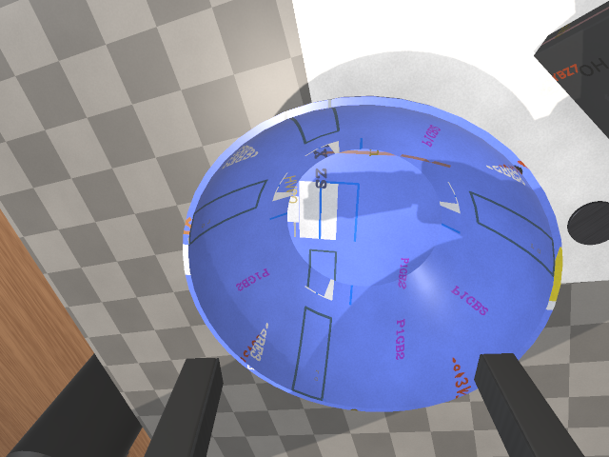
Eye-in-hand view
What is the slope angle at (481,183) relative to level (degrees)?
58
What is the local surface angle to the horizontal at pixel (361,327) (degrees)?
55
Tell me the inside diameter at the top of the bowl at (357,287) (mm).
135
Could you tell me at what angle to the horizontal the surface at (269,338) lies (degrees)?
67
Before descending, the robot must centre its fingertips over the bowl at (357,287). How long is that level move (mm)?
6
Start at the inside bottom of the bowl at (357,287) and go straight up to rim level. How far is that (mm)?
54
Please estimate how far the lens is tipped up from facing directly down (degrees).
29
